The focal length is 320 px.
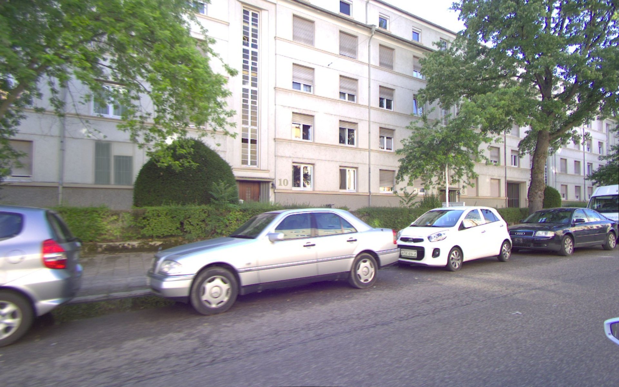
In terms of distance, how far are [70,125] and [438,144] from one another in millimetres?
16451

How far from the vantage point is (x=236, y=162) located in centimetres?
1822

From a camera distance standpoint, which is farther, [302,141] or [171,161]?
[302,141]

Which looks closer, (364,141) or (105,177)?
(105,177)

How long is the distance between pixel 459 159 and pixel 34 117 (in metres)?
18.6

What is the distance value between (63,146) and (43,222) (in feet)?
43.3

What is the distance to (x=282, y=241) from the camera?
4909 millimetres

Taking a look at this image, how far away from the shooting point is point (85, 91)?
7.10 m

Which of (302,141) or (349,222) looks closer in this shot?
(349,222)

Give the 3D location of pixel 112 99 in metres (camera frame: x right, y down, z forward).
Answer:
(-5.55, -2.56, 8.81)

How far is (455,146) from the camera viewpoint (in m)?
15.5

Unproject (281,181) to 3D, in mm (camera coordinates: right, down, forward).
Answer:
(-1865, -853, 19396)

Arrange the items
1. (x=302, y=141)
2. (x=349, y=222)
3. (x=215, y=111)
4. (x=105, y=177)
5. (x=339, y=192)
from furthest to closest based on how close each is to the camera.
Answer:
(x=339, y=192) → (x=302, y=141) → (x=105, y=177) → (x=215, y=111) → (x=349, y=222)

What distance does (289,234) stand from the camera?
5.05m

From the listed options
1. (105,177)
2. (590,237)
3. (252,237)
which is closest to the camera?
(252,237)

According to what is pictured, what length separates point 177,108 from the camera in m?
9.69

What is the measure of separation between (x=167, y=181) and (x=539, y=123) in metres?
20.1

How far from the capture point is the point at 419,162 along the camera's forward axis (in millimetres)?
14074

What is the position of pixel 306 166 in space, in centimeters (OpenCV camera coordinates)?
(-36, -188, 2099)

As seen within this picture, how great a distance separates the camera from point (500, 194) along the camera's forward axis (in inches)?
1231

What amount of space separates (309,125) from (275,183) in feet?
14.9

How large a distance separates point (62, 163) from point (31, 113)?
2252 millimetres

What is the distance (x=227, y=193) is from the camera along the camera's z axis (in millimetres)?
11577
